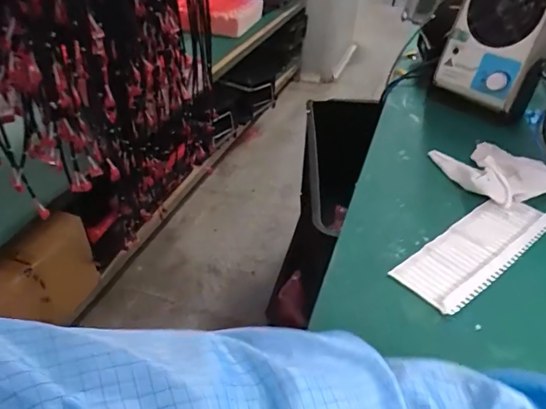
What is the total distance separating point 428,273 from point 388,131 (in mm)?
362

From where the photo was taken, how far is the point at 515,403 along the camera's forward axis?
0.625ft

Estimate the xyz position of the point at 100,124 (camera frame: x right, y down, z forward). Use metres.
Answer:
(-0.401, -0.185, 1.063)

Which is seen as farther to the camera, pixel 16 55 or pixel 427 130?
pixel 427 130

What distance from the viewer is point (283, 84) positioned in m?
2.842

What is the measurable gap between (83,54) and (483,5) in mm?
755

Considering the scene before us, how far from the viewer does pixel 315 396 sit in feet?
0.554

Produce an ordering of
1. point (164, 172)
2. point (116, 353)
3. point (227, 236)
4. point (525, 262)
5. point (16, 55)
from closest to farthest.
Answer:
point (116, 353), point (525, 262), point (16, 55), point (164, 172), point (227, 236)

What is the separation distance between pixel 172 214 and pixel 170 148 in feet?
1.301

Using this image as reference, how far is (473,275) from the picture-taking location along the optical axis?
0.511 metres

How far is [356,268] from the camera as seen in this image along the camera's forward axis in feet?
1.737

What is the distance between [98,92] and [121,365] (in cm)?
97.2

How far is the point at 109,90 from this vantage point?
3.387 feet

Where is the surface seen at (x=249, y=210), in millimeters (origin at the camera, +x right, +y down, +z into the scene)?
(-97, 24, 1853)

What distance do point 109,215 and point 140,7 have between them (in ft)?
1.787

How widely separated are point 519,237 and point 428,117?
0.422 meters

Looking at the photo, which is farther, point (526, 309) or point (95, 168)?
point (95, 168)

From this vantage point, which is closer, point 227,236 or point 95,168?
point 95,168

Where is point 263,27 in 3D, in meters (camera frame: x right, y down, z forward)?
(-0.049, -0.859, 2.265)

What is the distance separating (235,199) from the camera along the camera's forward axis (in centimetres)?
187.7

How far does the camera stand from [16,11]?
72.6 cm

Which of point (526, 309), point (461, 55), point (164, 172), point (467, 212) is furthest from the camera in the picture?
point (164, 172)

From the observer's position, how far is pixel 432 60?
0.957 meters
